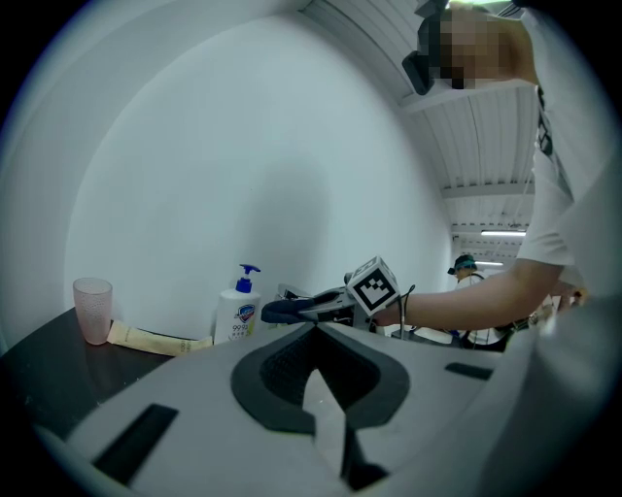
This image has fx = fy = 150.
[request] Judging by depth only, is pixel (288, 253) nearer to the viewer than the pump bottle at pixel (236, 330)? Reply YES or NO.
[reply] NO
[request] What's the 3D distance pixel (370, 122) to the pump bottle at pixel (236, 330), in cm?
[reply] 108.0
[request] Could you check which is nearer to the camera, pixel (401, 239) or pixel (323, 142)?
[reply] pixel (323, 142)
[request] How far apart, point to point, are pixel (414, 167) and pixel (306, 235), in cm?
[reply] 128.7
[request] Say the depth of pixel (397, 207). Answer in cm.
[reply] 79.0
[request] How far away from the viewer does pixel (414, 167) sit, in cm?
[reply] 103.9
